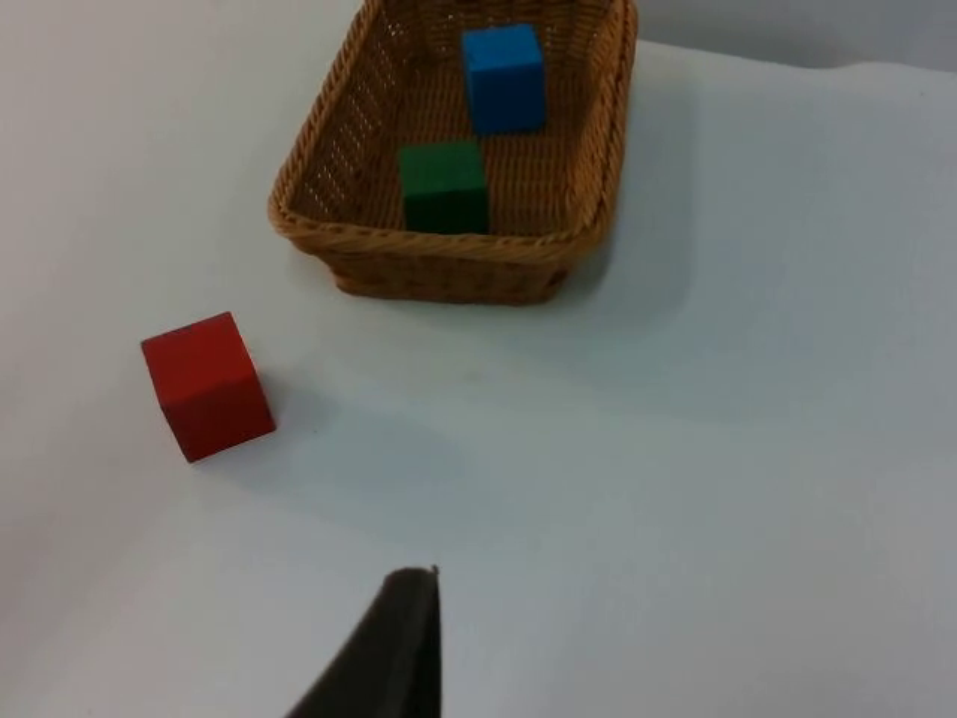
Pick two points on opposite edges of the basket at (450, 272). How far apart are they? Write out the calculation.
Actual size ~ 19.8 cm
Edges: (296, 143), (624, 154)
Apparent size = sqrt((624 - 296)**2 + (154 - 143)**2) = 328 px
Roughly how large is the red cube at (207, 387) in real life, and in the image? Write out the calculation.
Actual size ~ 6.8 cm
Edges: (184, 326), (230, 446)
Apparent size = sqrt((230 - 184)**2 + (446 - 326)**2) = 129 px
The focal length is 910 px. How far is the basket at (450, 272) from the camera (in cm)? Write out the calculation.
Depth = focal length * actual size / apparent size = 910 * 19.8 / 328 = 54.9 cm
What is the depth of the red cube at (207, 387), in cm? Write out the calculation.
Depth = focal length * actual size / apparent size = 910 * 6.8 / 129 = 48.0 cm
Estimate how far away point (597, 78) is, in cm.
64.7
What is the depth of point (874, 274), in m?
0.546
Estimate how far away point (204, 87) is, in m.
0.718
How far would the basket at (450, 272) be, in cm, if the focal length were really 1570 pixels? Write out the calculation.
Depth = focal length * actual size / apparent size = 1570 * 19.8 / 328 = 94.8 cm
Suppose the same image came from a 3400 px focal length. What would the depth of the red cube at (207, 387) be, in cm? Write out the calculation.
Depth = focal length * actual size / apparent size = 3400 * 6.8 / 129 = 179.2 cm
